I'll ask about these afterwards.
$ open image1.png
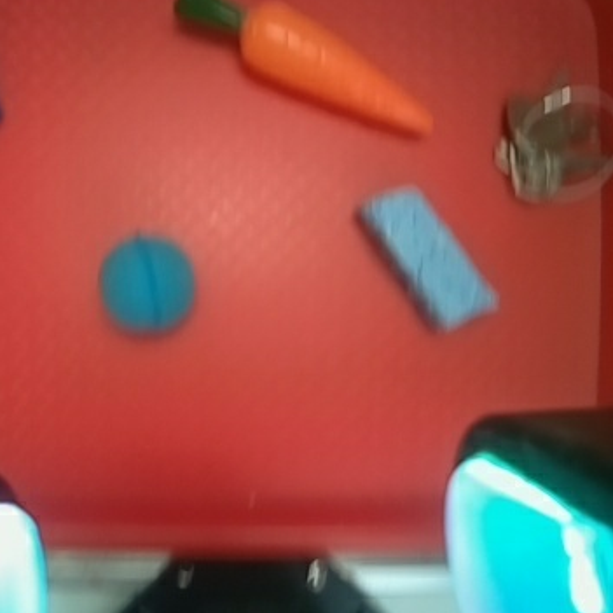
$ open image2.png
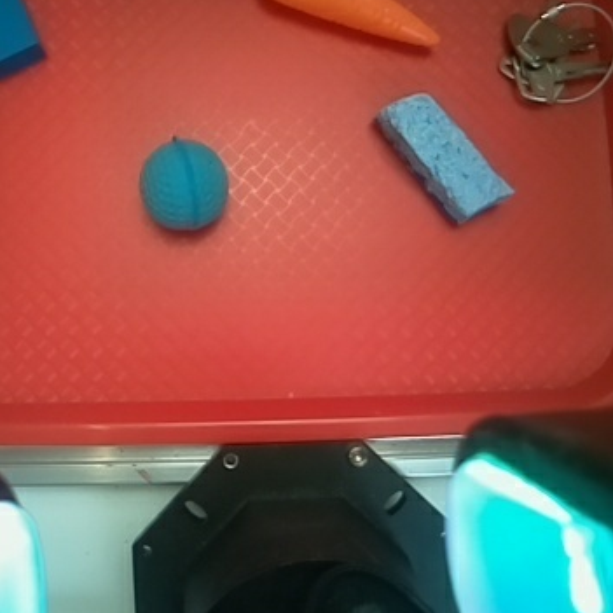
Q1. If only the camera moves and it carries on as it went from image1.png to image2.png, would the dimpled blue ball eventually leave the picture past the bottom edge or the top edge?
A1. the top edge

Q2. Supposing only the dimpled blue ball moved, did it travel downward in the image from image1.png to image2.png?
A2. no

